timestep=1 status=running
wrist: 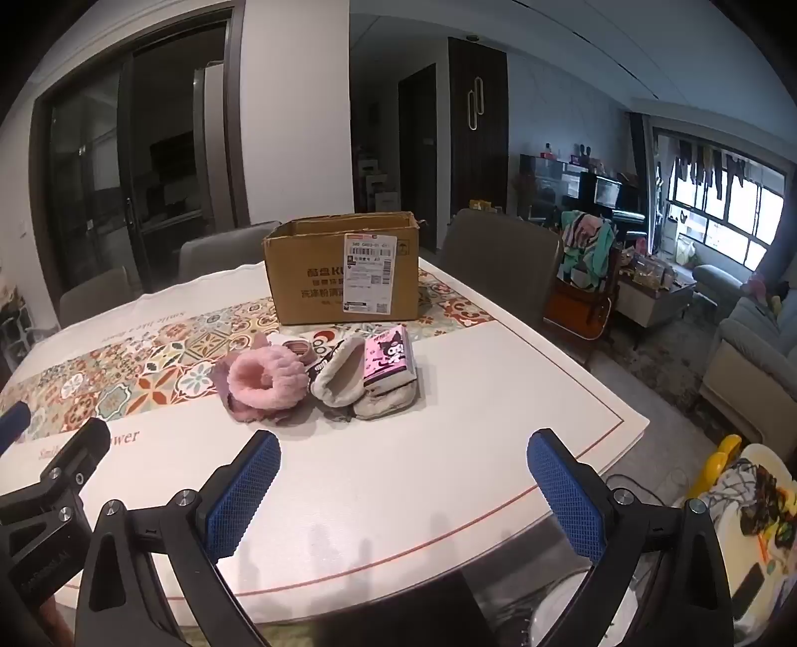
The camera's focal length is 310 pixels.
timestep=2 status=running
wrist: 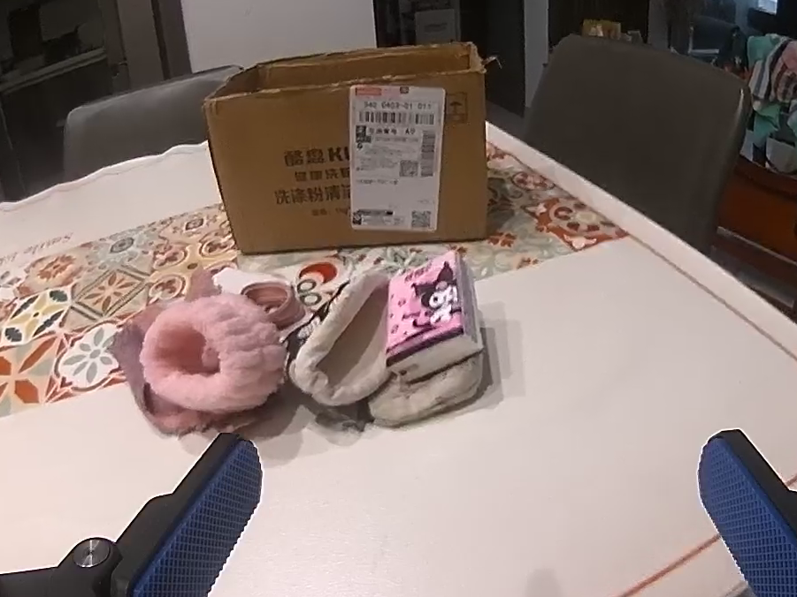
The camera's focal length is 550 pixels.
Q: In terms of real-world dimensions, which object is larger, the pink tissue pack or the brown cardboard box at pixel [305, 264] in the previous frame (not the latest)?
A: brown cardboard box
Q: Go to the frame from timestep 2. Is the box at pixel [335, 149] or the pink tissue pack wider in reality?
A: box
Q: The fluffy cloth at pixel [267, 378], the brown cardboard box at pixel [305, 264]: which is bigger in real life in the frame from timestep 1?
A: brown cardboard box
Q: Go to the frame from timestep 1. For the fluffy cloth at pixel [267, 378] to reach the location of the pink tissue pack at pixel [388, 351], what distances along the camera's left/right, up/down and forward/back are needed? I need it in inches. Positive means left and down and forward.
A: [-5.0, -1.1, 1.3]
